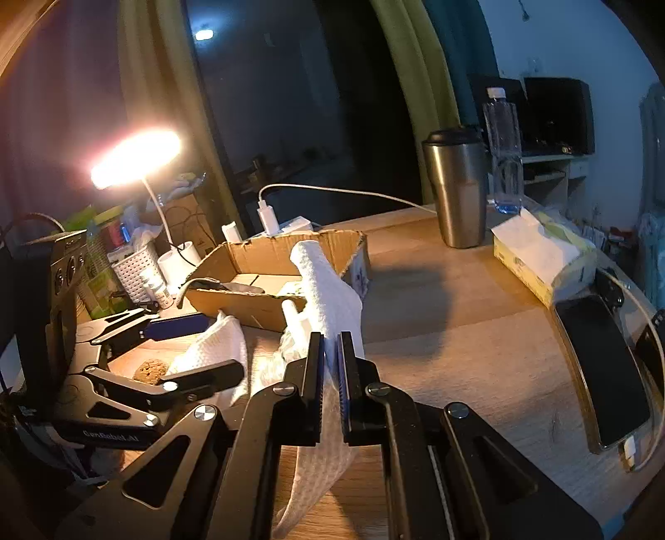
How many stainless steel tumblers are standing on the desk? There is one stainless steel tumbler.
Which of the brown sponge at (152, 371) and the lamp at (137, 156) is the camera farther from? The lamp.
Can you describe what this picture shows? Black robotic gripper jaws hold a white cloth over a cluttered wooden desk with a lit lamp, an open cardboard box, a steel tumbler, a clear bottle, tissues and a phone, beside a dark window.
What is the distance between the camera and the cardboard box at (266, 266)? 40.9 cm.
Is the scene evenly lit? No, one side has a warm, overexposed glow while other parts of the room are dim and shadowy.
